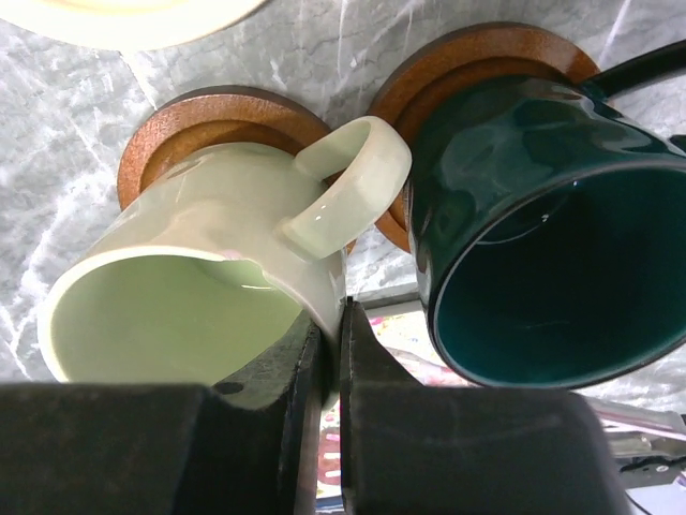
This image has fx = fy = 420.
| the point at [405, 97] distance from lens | 16.3 centimeters |
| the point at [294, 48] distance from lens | 16.1 centimeters |
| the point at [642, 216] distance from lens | 14.0 centimeters |
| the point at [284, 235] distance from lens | 11.4 centimeters |
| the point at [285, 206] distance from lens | 12.8 centimeters |
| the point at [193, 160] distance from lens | 15.1 centimeters |
